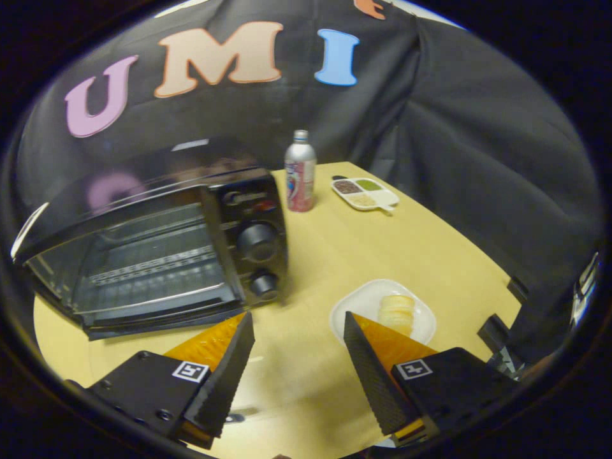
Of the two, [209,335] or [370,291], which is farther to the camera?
[370,291]

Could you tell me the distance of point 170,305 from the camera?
0.202 metres

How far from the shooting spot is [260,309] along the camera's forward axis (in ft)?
0.833

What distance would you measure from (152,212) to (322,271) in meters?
0.257

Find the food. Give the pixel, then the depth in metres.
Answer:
(397, 312), 0.226 metres

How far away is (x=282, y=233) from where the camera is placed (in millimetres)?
189

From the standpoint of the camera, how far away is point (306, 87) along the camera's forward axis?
0.501 metres

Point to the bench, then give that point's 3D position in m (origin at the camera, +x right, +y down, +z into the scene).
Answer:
[437,254], at (0.266, 0.055, 0.360)

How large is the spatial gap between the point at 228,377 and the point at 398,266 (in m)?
0.330

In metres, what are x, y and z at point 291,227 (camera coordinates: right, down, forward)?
(-0.030, -0.005, 0.418)

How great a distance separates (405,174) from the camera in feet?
2.758

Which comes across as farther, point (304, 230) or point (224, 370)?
point (304, 230)

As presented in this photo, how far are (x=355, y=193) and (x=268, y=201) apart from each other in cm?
38.9

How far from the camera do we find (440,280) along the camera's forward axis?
0.306 meters

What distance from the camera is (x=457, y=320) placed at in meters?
0.235

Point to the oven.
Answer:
(157, 248)

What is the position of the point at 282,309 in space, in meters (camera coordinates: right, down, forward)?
(-0.031, 0.122, 0.259)

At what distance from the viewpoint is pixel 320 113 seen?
1.928 ft

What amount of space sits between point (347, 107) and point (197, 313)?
772mm

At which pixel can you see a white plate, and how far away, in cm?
(361, 303), 26.5 cm

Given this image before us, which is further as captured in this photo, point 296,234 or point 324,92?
point 324,92

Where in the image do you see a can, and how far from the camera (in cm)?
(300, 172), 40.4 cm

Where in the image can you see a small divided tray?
(365, 194)
